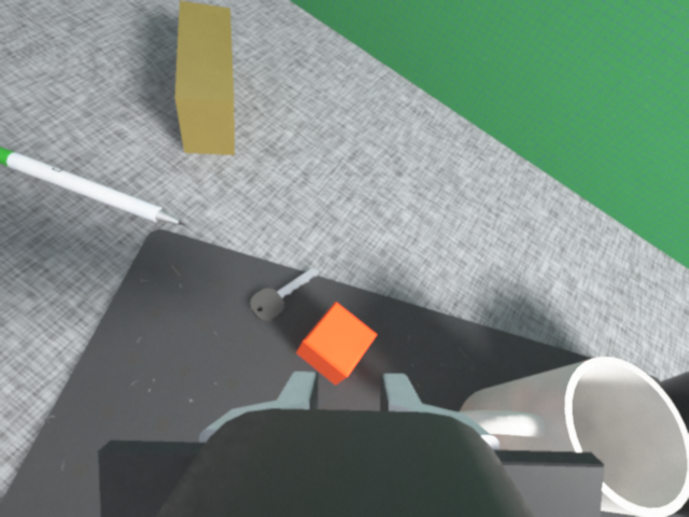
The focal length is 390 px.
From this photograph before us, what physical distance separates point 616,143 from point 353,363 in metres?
0.548

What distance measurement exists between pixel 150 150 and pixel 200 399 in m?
0.189

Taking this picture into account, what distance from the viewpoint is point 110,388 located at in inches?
8.59

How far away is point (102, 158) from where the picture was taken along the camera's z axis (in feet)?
0.930

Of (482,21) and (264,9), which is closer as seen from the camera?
(264,9)

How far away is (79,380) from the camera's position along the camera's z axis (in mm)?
216

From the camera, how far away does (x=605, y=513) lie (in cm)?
25.5

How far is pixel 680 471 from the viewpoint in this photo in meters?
0.175

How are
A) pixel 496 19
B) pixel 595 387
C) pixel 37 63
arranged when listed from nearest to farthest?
pixel 595 387
pixel 37 63
pixel 496 19

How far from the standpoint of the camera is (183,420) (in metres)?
0.220

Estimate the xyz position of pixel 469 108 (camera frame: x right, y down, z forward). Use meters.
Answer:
(0.204, -0.245, 0.634)

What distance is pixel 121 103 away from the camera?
0.309 metres

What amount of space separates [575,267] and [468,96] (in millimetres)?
381

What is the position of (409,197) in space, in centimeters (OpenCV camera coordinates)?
(5.7, -5.3, 33.8)

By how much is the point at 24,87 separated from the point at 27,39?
2.14 inches

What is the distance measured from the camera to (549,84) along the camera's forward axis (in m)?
0.546

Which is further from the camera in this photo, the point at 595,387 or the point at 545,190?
the point at 545,190
